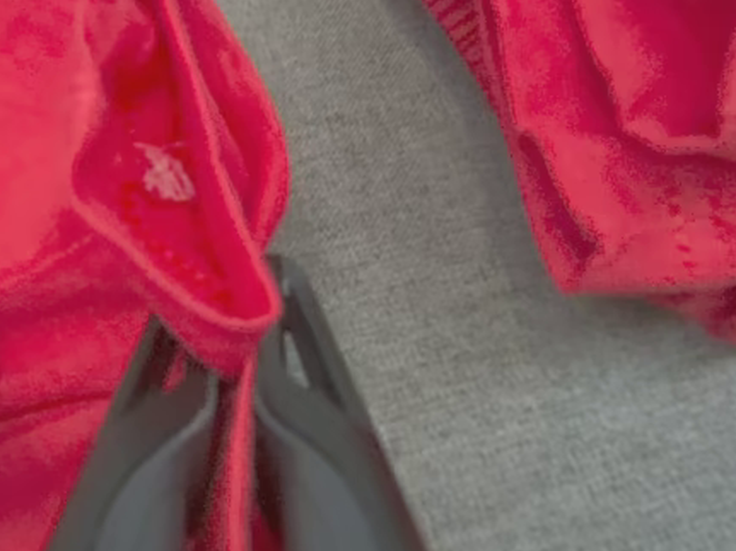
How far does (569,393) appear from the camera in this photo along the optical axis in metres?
0.140

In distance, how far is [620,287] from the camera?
10.6 centimetres

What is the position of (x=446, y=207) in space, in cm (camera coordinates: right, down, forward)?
(1.3, -1.2, 15.1)

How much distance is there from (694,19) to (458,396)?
6.4 centimetres

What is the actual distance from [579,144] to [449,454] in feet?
0.173

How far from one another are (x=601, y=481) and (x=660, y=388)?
0.71 inches

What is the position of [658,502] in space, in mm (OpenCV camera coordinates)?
(41, 33, 135)

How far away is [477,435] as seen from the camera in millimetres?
136

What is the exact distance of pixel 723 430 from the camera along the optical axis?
0.462 feet

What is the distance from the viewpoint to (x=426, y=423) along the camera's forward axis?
0.135 meters

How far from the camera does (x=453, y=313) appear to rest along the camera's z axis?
0.143 metres

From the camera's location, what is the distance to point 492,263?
0.484ft

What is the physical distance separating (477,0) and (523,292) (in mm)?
52

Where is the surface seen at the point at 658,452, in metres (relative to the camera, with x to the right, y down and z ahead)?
(0.042, 0.026, 0.138)

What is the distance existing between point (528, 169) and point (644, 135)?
1.5 cm

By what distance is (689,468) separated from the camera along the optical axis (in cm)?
13.8

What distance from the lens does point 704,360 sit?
145 mm
